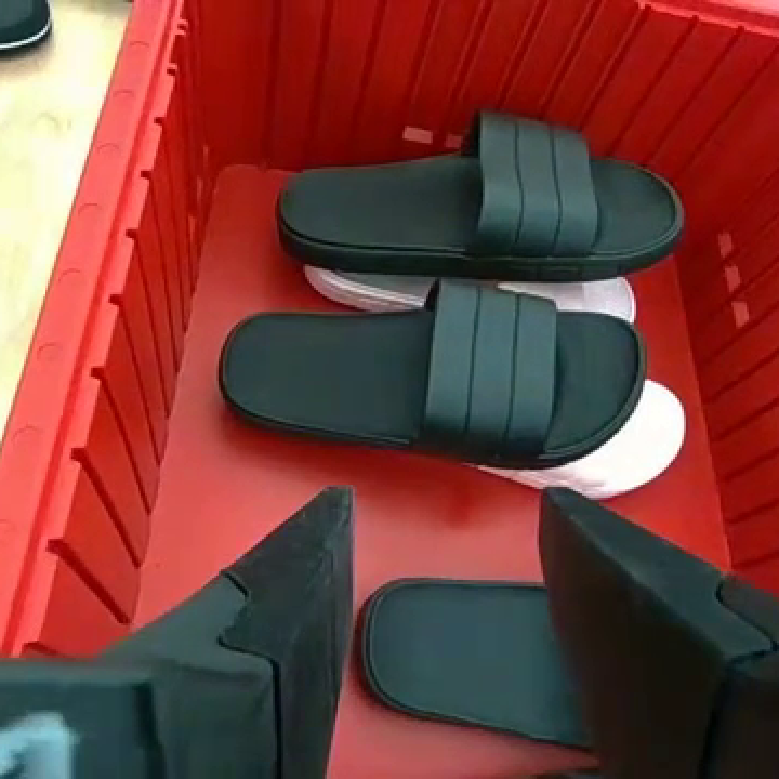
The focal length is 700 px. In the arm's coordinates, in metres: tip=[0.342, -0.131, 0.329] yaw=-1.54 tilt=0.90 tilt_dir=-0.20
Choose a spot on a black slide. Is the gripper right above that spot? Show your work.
Black slide: at (466, 654)
Going straight down, the gripper lands at: (234, 708)
Gap right in the picture ≈ 0.123 m
Gap up in the picture ≈ 0.027 m
Picture right, in the arm's axes = (cos(yaw), sin(yaw)) = (cos(-1.54), sin(-1.54)) = (0.031, -1.000)
Picture up, in the arm's axes = (-sin(yaw), cos(yaw)) = (1.000, 0.031)
Move = gap right * picture right + gap up * picture up = 0.123 * (0.031, -1.000) + 0.027 * (1.000, 0.031) = (0.031, -0.122) m
New position = tip + move = (0.342, -0.131) + (0.031, -0.122) = (0.373, -0.253) m
Distance to move = sqrt(0.031^2 + (-0.122)^2) = 0.126 m
Lined up (within 0.02 m)? 0.126 >= 0.02, so no
